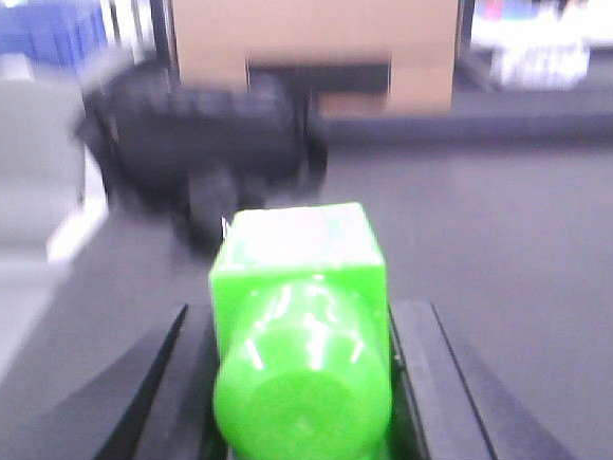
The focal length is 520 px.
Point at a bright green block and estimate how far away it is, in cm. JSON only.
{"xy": [303, 391], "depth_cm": 7.8}
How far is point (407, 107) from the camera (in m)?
0.882
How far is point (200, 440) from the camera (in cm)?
7.8
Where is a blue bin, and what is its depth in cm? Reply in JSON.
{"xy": [54, 34], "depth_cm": 131.6}
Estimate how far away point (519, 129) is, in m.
0.881
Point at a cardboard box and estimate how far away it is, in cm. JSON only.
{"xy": [397, 21], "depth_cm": 82.6}
